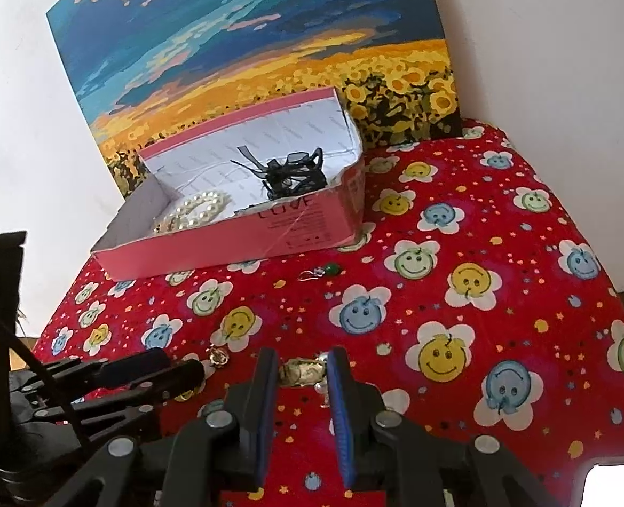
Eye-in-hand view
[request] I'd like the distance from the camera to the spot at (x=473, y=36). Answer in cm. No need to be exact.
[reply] That's 30 centimetres.
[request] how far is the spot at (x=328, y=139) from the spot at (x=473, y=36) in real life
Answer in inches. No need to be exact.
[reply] ~9 inches
